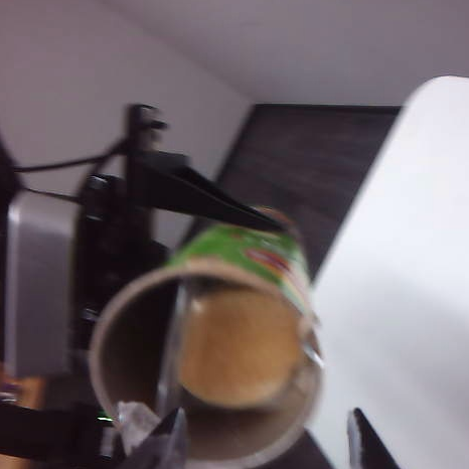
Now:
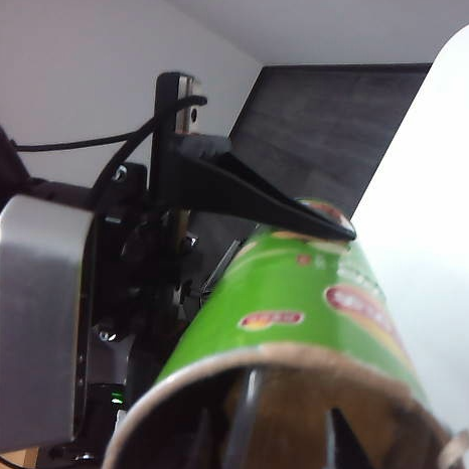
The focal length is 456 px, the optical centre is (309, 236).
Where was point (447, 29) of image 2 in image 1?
[426, 75]
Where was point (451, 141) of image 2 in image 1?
[419, 178]
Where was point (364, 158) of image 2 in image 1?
[350, 193]
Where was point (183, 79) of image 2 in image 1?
moved
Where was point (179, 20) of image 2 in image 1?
[175, 60]
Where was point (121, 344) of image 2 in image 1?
moved
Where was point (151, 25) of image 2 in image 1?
[147, 64]
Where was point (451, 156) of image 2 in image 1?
[419, 192]
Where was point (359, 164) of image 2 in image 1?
[345, 199]
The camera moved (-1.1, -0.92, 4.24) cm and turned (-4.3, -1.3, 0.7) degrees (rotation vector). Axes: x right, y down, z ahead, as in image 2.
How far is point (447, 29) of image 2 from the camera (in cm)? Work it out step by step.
Same point in image 1: (426, 75)
Lens distortion: small
Without the rotation = (426, 75) rotated by (4.3, 1.3, -0.7) degrees = (439, 33)
Disparity in x = 439 - 447 = -8 px, too small to triangulate
Depth ~ 134.9 cm
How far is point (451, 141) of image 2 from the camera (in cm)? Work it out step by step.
Same point in image 1: (419, 178)
Lens distortion: small
Without the rotation = (419, 178) rotated by (4.3, 1.3, -0.7) degrees = (431, 141)
Disparity in x = 431 - 451 = -20 px
Pixels from centre = 431 - 309 = 122 px
Depth = (focal length * move right - pixels from centre * move ahead) / disparity = (456 * (-1.1) - 122 * 4.24) / (-20) = (-501.6 - 517.28) / (-20) = -1018.88 / (-20) = 50.9 cm
